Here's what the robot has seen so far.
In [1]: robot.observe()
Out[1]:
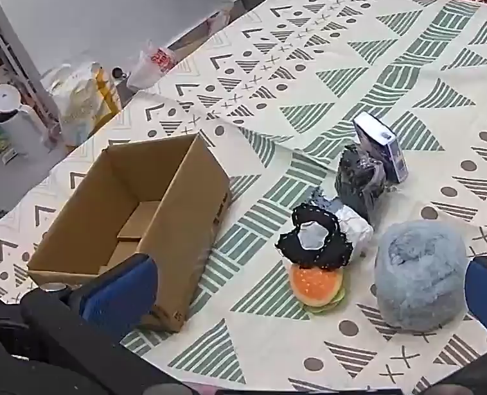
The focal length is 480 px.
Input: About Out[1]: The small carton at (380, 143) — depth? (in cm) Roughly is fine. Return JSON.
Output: {"estimate_cm": 43}
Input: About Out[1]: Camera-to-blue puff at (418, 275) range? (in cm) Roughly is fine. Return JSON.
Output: {"estimate_cm": 34}
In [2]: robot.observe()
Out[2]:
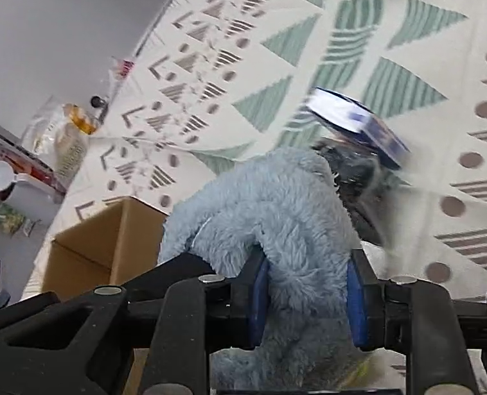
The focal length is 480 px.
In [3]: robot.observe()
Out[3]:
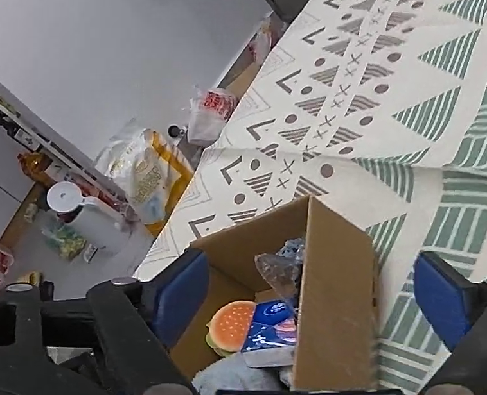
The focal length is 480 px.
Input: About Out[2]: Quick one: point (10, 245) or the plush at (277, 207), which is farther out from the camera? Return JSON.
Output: {"estimate": "point (10, 245)"}
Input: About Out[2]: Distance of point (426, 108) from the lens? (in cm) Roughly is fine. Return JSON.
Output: {"estimate_cm": 34}
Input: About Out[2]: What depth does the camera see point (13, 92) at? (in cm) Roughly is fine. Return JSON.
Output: {"estimate_cm": 138}
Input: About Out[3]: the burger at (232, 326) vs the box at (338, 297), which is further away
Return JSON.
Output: {"estimate": "burger"}
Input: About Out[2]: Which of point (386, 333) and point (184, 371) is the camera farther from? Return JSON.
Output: {"estimate": "point (386, 333)"}
